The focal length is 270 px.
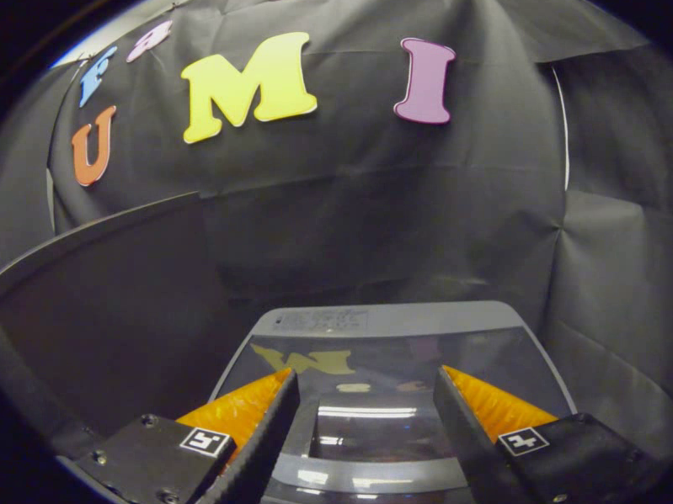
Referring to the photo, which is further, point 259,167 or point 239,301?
point 239,301

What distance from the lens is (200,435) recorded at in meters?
0.06

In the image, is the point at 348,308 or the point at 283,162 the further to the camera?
the point at 283,162

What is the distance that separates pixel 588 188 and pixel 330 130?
2.097ft

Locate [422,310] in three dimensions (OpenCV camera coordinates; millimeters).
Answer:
(109, 86, 328)

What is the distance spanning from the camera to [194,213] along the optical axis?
0.34 m

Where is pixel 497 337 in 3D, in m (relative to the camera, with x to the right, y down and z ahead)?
(0.181, 0.111, 0.254)

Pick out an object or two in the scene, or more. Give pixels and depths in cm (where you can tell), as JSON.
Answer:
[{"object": "dark panel", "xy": [102, 333]}, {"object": "grey top-loading washing machine", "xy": [376, 323], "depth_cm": 31.7}]

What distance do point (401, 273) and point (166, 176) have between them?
765 mm

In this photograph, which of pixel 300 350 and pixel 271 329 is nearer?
pixel 300 350

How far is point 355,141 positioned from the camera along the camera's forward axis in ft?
1.99

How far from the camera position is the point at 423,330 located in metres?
0.29

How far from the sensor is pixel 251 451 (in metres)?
0.06

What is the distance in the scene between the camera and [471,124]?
1.832ft

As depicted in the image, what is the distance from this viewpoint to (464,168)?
2.014ft

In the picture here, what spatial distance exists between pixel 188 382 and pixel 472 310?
1.254 ft

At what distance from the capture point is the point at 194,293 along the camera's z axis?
322 millimetres

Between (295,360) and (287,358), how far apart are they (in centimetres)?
1.1
